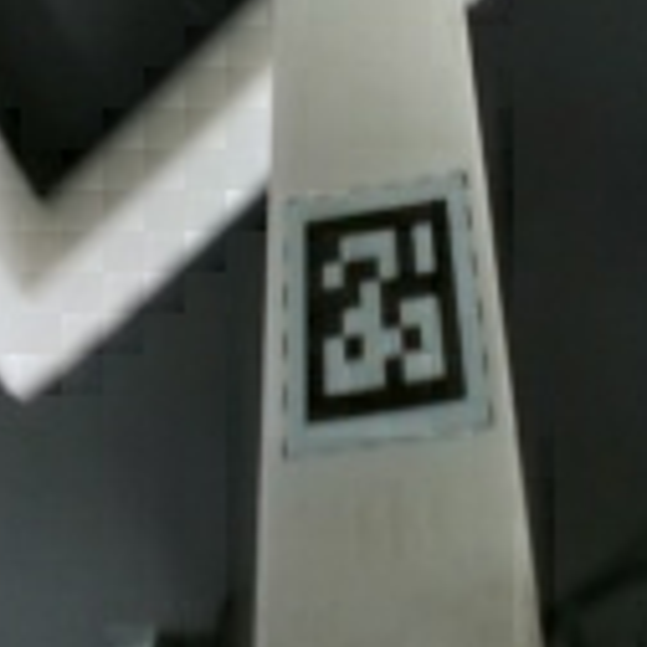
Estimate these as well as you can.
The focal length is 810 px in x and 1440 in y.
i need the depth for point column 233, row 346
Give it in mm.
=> Approximately 327 mm
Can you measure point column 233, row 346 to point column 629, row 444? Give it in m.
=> Approximately 0.186 m
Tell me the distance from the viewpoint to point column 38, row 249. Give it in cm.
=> Approximately 28.3 cm
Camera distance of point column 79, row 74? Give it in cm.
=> Approximately 27.7 cm
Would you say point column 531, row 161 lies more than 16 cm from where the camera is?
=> Yes
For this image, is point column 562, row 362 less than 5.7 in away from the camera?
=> No
